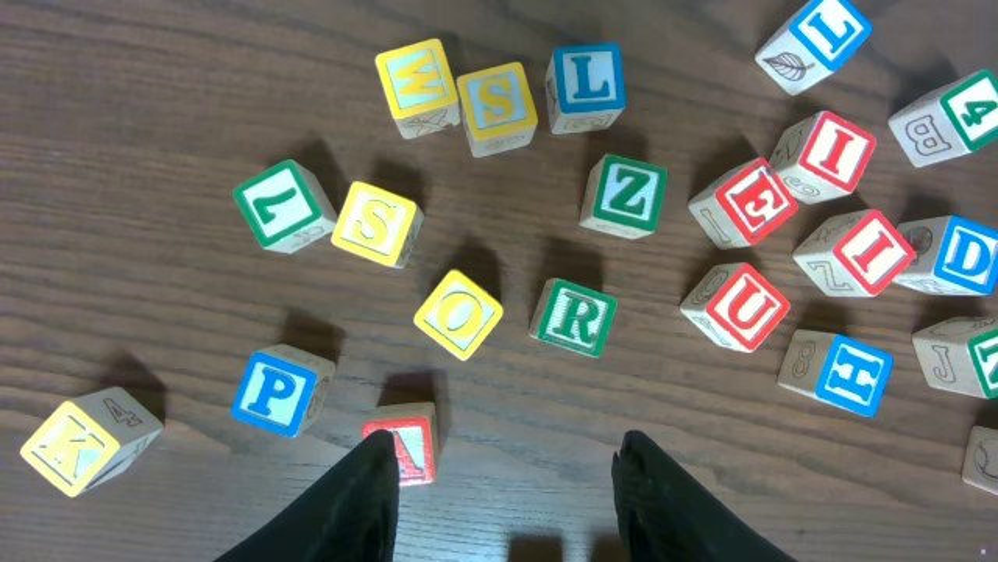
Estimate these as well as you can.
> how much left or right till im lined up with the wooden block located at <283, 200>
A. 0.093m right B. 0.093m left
B.
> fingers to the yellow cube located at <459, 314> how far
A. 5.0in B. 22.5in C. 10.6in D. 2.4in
A.
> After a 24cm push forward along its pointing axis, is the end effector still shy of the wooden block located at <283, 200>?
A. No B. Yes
A.
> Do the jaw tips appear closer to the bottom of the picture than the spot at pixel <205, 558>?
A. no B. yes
A.
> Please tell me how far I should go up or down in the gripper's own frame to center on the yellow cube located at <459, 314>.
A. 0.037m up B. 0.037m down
B.
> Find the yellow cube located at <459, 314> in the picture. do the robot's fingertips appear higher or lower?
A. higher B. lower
B.
